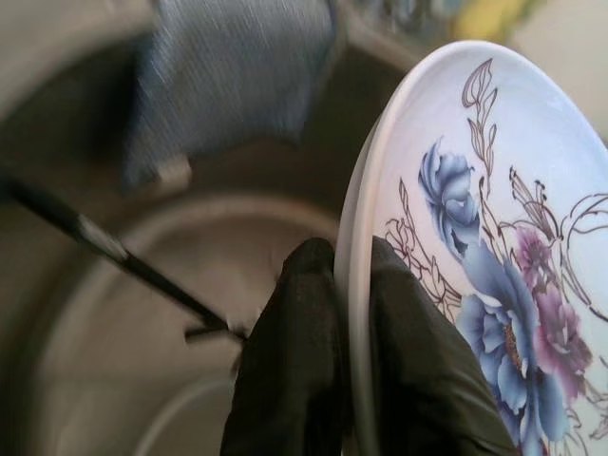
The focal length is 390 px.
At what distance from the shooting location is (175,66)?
0.562 ft

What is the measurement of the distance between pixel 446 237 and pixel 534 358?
2.22 inches

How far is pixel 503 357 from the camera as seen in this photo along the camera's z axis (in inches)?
5.07

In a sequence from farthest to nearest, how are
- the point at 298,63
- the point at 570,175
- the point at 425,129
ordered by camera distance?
the point at 298,63, the point at 570,175, the point at 425,129

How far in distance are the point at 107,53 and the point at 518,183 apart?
0.573 feet

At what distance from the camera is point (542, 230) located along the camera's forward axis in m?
0.164

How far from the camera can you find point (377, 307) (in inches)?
2.62

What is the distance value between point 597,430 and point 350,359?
0.426 ft

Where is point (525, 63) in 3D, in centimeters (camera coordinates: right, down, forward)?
(8.5, -6.1, 14.6)

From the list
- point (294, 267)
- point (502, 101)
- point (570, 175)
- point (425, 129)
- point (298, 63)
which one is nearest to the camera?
point (294, 267)

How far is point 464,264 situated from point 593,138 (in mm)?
98

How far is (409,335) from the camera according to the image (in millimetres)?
60

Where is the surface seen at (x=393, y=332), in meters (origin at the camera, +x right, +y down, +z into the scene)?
(0.014, 0.018, 0.061)

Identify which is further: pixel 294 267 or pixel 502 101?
pixel 502 101

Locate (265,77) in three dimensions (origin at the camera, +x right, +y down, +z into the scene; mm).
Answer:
(-22, -82, 218)

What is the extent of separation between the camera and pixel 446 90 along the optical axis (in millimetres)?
131

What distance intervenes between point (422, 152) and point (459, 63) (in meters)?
0.032

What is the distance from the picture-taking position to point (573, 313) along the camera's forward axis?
0.156 meters

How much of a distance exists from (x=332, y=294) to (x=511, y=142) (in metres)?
0.132

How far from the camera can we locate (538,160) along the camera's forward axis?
0.550 feet

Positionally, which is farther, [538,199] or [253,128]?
[253,128]

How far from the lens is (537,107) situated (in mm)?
161

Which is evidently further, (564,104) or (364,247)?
(564,104)
